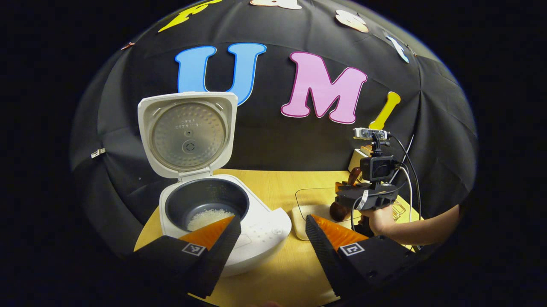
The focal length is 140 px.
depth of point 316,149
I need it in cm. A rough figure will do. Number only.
63
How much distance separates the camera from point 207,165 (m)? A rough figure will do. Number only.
0.37
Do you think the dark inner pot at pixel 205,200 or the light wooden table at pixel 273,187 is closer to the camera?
dark inner pot
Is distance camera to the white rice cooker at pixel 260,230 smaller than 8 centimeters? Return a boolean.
false
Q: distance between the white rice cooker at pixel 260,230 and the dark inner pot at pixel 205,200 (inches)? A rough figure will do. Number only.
11
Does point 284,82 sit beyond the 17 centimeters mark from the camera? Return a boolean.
true
